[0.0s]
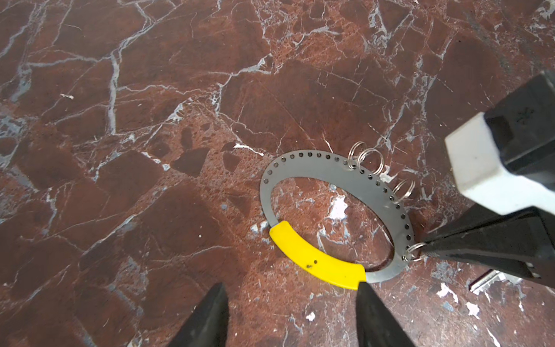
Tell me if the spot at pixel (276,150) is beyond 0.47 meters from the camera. No.
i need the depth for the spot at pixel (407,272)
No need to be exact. Approx. 0.21 meters.
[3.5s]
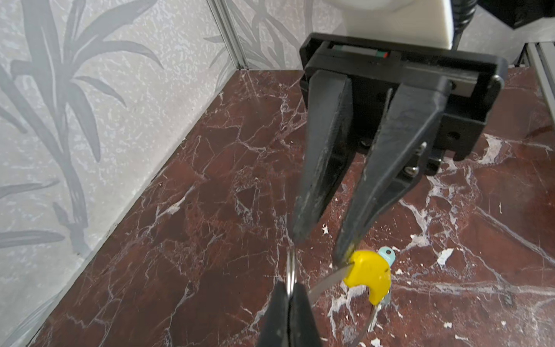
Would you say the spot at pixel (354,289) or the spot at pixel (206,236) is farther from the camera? The spot at pixel (206,236).
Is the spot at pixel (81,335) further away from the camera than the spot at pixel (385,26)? Yes.
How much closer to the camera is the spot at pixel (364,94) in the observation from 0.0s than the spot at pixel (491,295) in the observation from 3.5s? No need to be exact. 0.05 meters.
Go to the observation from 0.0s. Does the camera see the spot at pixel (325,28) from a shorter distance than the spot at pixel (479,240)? No.
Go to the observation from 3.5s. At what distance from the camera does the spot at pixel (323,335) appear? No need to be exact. Approx. 0.32 meters.
